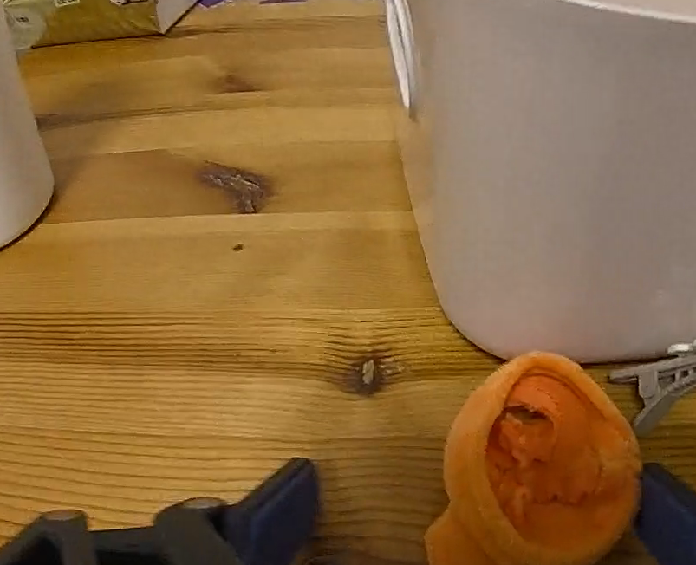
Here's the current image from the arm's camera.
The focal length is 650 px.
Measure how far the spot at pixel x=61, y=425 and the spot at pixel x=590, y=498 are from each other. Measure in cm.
15.7 cm

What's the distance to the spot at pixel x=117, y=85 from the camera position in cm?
34.2 cm

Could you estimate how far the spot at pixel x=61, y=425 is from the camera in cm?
18.8 cm

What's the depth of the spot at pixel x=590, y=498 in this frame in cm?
14.2 cm

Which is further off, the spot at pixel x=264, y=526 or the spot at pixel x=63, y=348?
The spot at pixel x=63, y=348

